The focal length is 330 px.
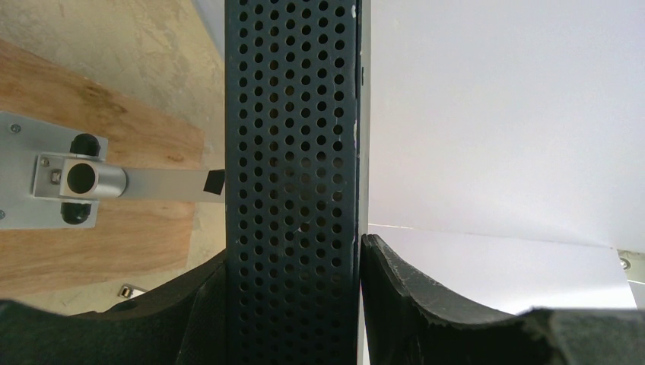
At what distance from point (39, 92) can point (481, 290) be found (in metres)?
1.062

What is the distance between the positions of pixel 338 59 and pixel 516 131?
673 mm

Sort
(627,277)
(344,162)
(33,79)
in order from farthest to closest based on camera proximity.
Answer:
(627,277), (33,79), (344,162)

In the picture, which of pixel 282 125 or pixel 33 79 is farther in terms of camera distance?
pixel 33 79

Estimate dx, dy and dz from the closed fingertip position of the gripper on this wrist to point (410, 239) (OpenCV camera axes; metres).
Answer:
(0.277, 0.153, 0.914)

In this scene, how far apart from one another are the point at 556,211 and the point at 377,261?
0.964 metres

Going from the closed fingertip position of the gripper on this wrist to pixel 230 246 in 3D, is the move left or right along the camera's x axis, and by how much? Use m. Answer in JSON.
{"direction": "left", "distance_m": 0.023}

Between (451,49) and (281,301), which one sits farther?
(451,49)

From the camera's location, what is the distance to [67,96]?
322 mm

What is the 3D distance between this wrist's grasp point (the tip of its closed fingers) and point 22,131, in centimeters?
30.5

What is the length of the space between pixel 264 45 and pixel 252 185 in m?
0.042

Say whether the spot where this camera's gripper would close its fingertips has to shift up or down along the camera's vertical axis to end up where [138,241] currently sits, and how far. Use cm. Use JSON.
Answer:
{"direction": "down", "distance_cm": 4.8}

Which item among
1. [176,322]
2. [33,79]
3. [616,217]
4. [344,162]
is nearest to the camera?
[176,322]

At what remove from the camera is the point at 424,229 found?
1.081m

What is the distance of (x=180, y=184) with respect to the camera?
31.6 centimetres

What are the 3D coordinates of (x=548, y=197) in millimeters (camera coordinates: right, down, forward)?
(560, 30, 818)

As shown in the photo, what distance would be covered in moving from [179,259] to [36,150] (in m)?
0.252

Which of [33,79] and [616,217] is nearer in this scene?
[33,79]

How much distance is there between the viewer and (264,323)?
103 millimetres

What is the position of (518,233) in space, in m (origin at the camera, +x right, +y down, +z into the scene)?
(0.589, 0.147, 1.001)

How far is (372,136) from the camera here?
2.428 feet

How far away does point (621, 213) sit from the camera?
0.819 m

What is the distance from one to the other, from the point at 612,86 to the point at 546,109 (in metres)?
0.094

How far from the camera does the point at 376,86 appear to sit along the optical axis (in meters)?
0.620

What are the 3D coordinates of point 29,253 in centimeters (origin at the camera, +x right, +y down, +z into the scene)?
(-27.6, 6.3, 29.9)

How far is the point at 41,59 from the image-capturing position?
0.300 metres

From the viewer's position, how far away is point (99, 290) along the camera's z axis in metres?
0.380
